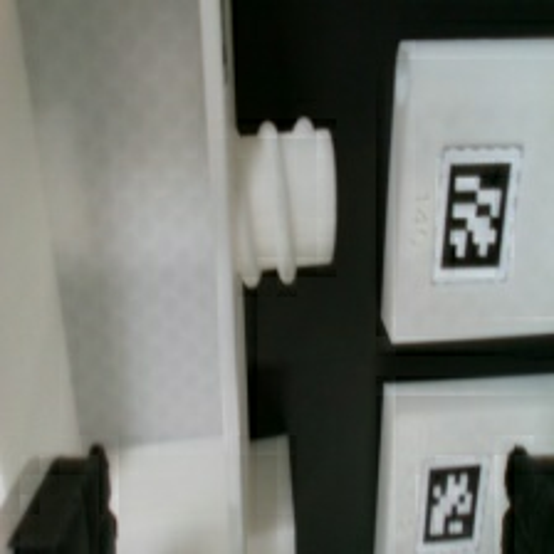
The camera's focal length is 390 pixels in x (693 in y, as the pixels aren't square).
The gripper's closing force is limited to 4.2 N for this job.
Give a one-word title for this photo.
Components

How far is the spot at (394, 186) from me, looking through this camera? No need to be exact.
13 cm

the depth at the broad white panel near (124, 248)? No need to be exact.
13 cm

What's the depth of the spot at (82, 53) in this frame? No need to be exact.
11 cm

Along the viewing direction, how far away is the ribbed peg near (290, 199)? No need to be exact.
9 cm

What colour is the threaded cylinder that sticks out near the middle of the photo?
The threaded cylinder is white.

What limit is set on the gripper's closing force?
The closing force is limited to 4.2 N.

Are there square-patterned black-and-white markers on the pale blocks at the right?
Yes, there are.

